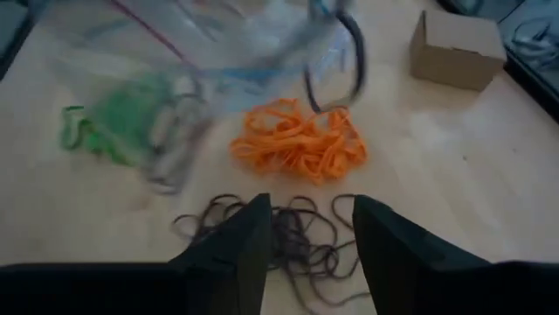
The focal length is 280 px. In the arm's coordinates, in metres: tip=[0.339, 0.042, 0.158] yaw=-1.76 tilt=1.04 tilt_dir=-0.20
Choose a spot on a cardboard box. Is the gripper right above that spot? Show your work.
Cardboard box: at (457, 49)
Spot straight below the gripper: (288, 302)
Error right in the image ~ 0.224 m
Error up in the image ~ 0.297 m
Image right, in the arm's axes = (cos(yaw), sin(yaw)) = (cos(-1.76), sin(-1.76)) = (-0.188, -0.982)
Image up, in the arm's axes = (-sin(yaw), cos(yaw)) = (0.982, -0.188)
Move = error right * image right + error up * image up = 0.224 * (-0.188, -0.982) + 0.297 * (0.982, -0.188) = (0.250, -0.276) m
Target = tip + move = (0.339, 0.042) + (0.250, -0.276) = (0.589, -0.234) m
Distance to move = sqrt(0.250**2 + (-0.276)**2) = 0.372 m
Lined up (within 0.02 m)? 0.372 >= 0.02, so no
